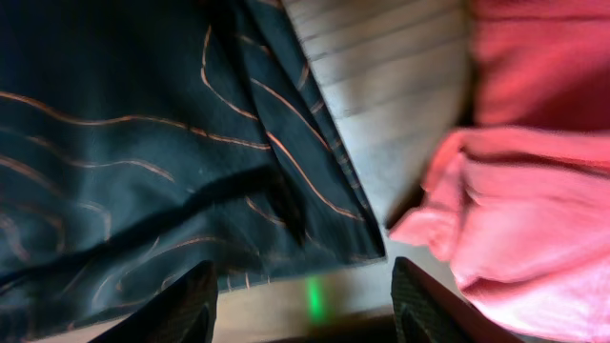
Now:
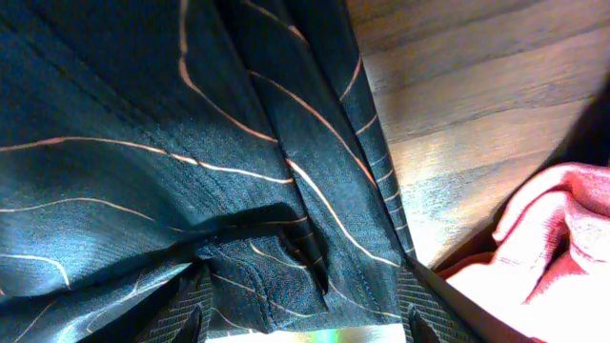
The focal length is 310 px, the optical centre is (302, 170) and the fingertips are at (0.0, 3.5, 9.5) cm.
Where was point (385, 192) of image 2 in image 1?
[339, 157]
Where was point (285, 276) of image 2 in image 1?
[271, 230]
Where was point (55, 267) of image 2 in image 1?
[103, 220]
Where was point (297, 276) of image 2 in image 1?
[281, 230]
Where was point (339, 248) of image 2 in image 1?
[311, 203]
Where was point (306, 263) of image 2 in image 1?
[287, 216]
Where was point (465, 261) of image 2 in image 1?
[409, 212]
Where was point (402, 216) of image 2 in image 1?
[355, 176]
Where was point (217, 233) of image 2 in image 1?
[219, 192]
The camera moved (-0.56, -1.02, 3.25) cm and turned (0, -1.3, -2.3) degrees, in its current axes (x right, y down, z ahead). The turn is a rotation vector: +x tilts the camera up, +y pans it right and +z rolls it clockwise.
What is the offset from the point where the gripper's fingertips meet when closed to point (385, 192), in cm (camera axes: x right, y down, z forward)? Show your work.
In image 1: (339, 157)
Lens distortion: small
Without the rotation = (339, 157) rotated by (0, 1.3, 2.3) degrees = (347, 159)
Parallax in x = 347 − 385 = -38 px
Pixels from centre = 347 − 302 = 45 px
Depth = (focal length × move right − pixels from centre × move ahead) ÷ parallax = (310 × (-0.56) − 45 × 3.25) ÷ (-38) = (-173.6 − 146.25) ÷ (-38) = -319.85 ÷ (-38) = 8.4 cm
Right of the camera = (x − centre x) × depth ÷ focal length = (385 − 302) × 8.4 ÷ 310 = 2.2 cm
Down from the camera = (y − centre y) × depth ÷ focal length = (192 − 170) × 8.4 ÷ 310 = 0.6 cm
From the fingertips = (right, down, depth) − fingertips = (2.2, 0.6, 8.4) − (0.0, 3.5, 9.5) = (2.2, -2.9, -1.1) cm
Between the fingers? no
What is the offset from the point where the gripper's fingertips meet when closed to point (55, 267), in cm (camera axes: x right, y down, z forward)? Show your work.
In image 1: (103, 220)
Lens distortion: small
Without the rotation = (103, 220) rotated by (0, 1.3, 2.3) degrees = (111, 212)
Parallax in x = 111 − 55 = 56 px
Pixels from centre = 111 − 302 = -191 px
Depth = (focal length × move right − pixels from centre × move ahead) ÷ parallax = (310 × (-0.56) − (-191) × 3.25) ÷ 56 = (-173.6 − (-620.75)) ÷ 56 = 447.15 ÷ 56 = 8.0 cm
Right of the camera = (x − centre x) × depth ÷ focal length = (55 − 302) × 8.0 ÷ 310 = -6.4 cm
Down from the camera = (y − centre y) × depth ÷ focal length = (267 − 170) × 8.0 ÷ 310 = 2.5 cm
From the fingertips = (right, down, depth) − fingertips = (-6.4, 2.5, 8.0) − (0.0, 3.5, 9.5) = (-6.4, -1.0, -1.5) cm
Between the fingers? no
